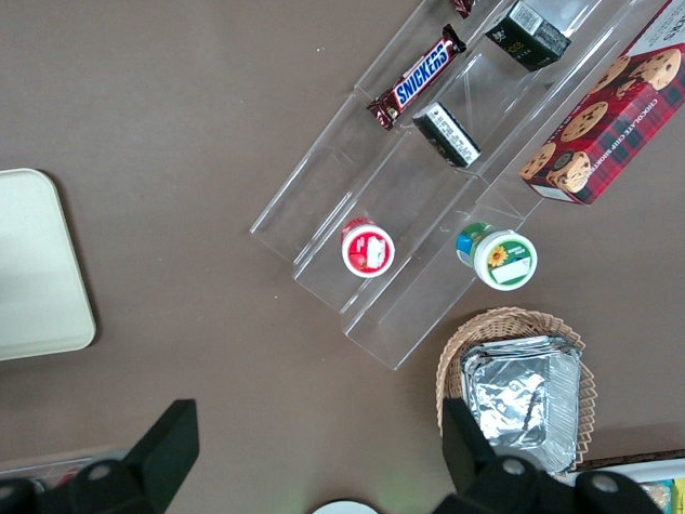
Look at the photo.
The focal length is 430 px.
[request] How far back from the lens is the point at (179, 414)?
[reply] 12.5 cm.
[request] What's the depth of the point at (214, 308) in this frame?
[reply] 60.7 cm.
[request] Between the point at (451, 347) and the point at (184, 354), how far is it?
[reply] 38.0 cm.
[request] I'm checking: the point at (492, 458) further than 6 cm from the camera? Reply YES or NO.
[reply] YES.
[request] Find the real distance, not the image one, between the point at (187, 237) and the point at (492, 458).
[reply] 54.2 cm.
